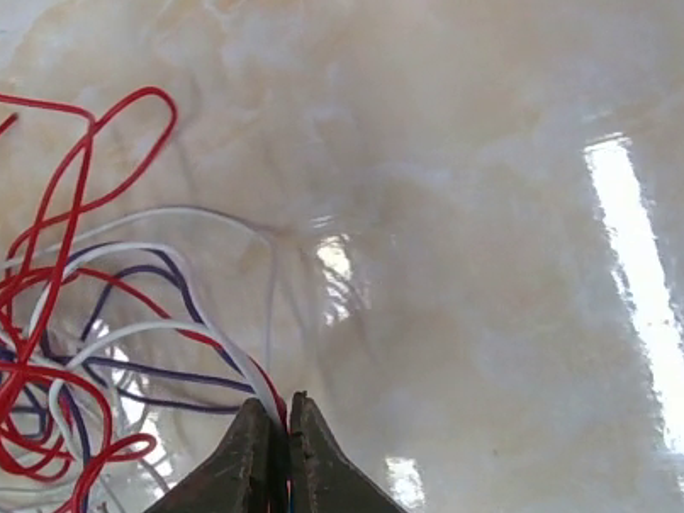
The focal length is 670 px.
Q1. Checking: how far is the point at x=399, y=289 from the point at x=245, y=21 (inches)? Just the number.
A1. 3.3

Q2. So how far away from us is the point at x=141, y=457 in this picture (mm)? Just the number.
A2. 198

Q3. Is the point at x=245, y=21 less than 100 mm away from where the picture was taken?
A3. No

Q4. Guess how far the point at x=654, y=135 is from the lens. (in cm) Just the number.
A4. 16.7

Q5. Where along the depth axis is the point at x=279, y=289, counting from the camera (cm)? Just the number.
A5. 18.6

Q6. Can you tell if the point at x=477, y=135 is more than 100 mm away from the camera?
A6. Yes

